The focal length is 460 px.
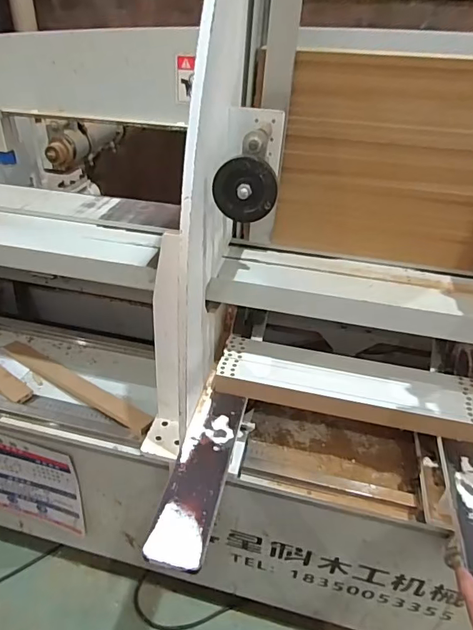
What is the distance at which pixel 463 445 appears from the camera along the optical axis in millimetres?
723

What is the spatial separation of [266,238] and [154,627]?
92.3 centimetres

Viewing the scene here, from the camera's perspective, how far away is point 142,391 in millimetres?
915

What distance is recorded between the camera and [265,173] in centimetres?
53.1

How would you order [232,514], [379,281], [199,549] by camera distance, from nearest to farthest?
[199,549]
[379,281]
[232,514]

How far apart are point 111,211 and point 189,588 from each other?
35.17 inches

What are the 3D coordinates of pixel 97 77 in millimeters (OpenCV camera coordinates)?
(-264, -444, 859)

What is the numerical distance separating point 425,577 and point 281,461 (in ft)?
1.138

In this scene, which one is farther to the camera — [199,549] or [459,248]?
[459,248]

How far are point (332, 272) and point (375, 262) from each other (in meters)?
0.087

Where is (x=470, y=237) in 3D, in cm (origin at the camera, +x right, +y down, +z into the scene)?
(35.7, -11.7, 74.5)

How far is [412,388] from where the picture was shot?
2.500 ft

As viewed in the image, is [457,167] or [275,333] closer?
[457,167]

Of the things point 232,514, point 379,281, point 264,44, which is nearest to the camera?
point 264,44

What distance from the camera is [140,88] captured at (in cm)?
89.0

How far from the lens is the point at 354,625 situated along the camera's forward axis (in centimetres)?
97.4

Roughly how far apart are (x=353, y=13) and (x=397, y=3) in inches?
6.80

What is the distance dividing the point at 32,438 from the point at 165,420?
0.285 metres

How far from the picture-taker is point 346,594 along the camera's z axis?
0.917m

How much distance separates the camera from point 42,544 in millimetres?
1144

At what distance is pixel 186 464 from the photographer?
64.9 cm

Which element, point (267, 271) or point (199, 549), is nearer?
point (199, 549)

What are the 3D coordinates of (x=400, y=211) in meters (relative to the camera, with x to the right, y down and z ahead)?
(0.256, -0.160, 0.754)
